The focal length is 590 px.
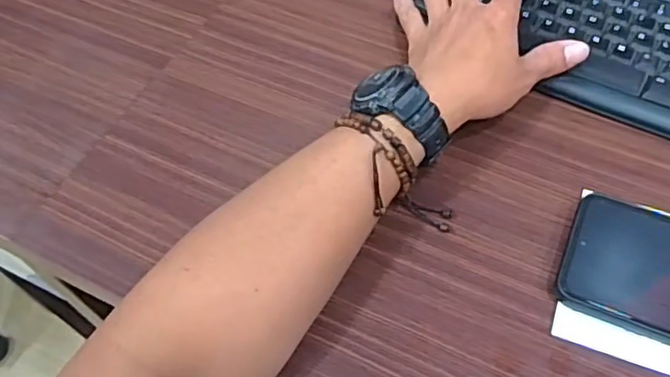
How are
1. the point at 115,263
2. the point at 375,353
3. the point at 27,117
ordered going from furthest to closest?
1. the point at 27,117
2. the point at 115,263
3. the point at 375,353

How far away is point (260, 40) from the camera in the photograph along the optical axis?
497 mm

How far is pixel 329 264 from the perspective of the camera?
0.332 m

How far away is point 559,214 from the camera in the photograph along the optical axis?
1.270 ft

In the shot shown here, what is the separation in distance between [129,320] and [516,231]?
0.789 ft

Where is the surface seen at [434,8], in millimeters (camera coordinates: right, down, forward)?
(74, -133, 438)

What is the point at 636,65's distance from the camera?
428 millimetres

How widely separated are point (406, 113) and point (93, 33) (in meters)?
0.305

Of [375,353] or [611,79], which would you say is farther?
[611,79]

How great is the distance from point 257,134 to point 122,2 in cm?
20.0

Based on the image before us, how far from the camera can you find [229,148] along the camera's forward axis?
17.27 inches

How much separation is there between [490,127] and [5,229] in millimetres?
346

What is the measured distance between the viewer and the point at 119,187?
424mm

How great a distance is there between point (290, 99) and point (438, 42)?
4.73 inches

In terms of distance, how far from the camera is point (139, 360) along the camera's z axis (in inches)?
11.09

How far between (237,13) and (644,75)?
1.075ft

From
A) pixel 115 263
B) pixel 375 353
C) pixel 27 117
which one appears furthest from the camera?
pixel 27 117

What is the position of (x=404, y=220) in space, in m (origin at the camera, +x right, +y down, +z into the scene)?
(0.047, 0.022, 0.393)

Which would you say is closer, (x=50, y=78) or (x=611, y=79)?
(x=611, y=79)

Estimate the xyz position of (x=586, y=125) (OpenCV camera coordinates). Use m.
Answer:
(0.185, -0.046, 0.429)

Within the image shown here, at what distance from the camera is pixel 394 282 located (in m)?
0.370

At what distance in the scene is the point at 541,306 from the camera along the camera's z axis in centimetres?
35.4

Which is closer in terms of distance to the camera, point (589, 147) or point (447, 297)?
point (447, 297)
